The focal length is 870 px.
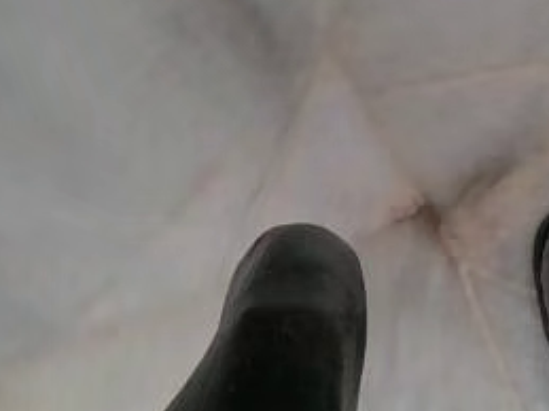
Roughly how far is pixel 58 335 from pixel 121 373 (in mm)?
58

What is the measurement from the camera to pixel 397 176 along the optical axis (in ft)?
2.09

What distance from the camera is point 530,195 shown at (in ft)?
2.03

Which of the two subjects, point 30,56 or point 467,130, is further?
point 30,56

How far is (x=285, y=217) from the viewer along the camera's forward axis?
2.147 ft

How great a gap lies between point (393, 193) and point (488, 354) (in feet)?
0.46

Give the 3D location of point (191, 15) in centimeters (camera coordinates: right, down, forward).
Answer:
(-5.9, -14.1, 66.1)

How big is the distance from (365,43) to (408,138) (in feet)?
0.25

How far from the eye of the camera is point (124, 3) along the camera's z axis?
2.199 feet

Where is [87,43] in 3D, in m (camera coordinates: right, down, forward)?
(-0.137, -0.121, 0.677)

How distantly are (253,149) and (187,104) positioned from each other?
60mm

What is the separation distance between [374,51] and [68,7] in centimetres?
23.2

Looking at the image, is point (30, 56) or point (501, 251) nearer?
point (501, 251)

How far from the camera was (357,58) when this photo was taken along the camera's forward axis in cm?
63.9

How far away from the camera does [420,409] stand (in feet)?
2.10

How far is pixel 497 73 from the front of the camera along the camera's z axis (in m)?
0.62

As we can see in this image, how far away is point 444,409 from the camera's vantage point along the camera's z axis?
638mm

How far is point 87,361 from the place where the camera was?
0.69 metres

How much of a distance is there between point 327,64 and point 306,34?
2.7 cm

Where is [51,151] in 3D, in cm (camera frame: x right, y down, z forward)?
(-16.6, -4.0, 68.7)
